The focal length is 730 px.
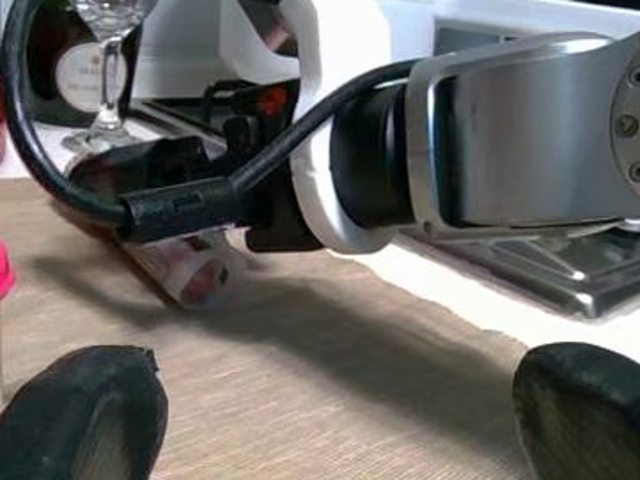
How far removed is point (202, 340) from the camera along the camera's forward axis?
0.261 metres

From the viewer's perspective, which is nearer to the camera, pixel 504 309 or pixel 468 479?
pixel 468 479

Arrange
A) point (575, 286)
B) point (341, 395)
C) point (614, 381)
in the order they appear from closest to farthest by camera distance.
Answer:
point (614, 381), point (341, 395), point (575, 286)

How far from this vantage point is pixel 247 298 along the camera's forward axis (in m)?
0.301

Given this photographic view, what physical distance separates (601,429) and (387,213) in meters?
0.157

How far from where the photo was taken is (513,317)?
326 mm

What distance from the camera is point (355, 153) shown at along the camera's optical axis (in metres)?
0.227

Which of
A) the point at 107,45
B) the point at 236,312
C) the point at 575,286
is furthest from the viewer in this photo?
the point at 107,45

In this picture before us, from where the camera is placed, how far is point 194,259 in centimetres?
29.0

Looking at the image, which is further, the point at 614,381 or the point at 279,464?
the point at 279,464

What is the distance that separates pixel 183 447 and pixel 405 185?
10.3 centimetres

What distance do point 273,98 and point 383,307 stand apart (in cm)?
11.0

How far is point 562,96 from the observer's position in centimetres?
19.3

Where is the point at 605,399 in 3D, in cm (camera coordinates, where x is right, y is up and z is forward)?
(3.1, -1.8, 8.0)

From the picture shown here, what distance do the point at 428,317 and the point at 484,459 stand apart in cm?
9.8

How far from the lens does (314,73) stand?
0.232 m

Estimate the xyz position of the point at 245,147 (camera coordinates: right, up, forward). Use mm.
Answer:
(-26, 31, 248)

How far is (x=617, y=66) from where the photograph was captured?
7.37 inches

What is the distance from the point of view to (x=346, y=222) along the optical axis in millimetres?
236

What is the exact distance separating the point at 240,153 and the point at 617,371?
18.1 cm

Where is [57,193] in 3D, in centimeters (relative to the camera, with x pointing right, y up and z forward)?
(-6.8, 1.2, 18.5)

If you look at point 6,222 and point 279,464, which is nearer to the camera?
point 279,464

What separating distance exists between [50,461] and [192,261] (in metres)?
0.229
